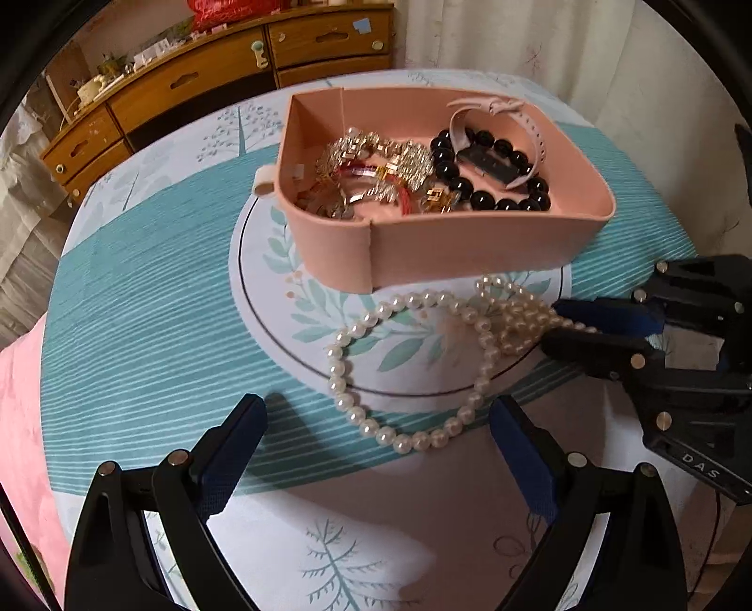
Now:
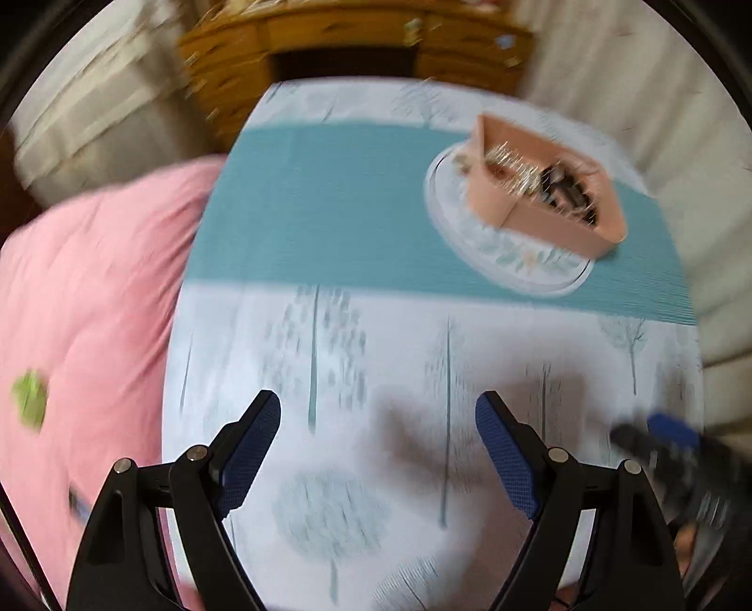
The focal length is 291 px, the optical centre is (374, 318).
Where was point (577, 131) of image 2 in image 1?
[469, 79]
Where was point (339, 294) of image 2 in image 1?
hidden
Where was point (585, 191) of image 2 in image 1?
[515, 147]
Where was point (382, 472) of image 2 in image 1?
out of view
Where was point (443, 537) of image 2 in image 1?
out of view
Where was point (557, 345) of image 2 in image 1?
hidden
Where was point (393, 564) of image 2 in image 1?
out of view
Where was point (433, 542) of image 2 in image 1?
out of view
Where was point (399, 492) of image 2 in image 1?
out of view
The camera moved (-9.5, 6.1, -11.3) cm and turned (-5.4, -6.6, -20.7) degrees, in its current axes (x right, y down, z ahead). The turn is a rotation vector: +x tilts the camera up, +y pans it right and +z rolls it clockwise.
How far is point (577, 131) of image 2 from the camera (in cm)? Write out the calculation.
In image 1: (469, 79)
Lens distortion: too large to triangulate
Depth by eye: about 32.5 cm
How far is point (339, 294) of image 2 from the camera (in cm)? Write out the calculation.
In image 1: hidden, so can't triangulate
Depth by eye: about 22.8 cm
